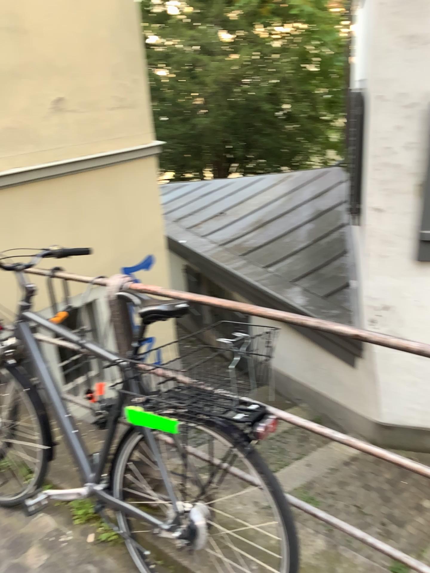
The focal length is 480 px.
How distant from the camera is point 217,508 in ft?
6.16

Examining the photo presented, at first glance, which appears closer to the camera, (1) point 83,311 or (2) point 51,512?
(2) point 51,512

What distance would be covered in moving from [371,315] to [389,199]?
3.43 feet

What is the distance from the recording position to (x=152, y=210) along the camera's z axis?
15.8 ft

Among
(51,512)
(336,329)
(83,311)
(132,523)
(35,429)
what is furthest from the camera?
(83,311)

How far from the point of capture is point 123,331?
1674mm

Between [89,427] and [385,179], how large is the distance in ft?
9.16

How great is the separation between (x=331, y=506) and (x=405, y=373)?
1.32 m

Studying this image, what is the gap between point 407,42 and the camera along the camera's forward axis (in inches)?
131

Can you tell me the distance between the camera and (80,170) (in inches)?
161

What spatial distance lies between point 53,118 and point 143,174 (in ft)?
3.40

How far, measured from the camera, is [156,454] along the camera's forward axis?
5.71ft

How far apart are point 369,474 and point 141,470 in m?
3.14

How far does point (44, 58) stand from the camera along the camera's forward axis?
3656mm

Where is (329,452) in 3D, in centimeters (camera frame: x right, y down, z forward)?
(109, 161, 456)

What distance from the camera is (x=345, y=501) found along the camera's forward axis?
4.09 meters

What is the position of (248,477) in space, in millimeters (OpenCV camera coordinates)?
(137, 805, 1990)

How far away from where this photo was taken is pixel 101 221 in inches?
173

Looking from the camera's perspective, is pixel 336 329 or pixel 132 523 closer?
pixel 336 329

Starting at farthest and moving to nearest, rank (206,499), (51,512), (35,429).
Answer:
(35,429), (51,512), (206,499)

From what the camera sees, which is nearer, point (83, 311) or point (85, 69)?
point (85, 69)

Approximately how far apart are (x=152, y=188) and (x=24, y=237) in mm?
1410

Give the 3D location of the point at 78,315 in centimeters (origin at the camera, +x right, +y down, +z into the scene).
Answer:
(-132, 30, 457)
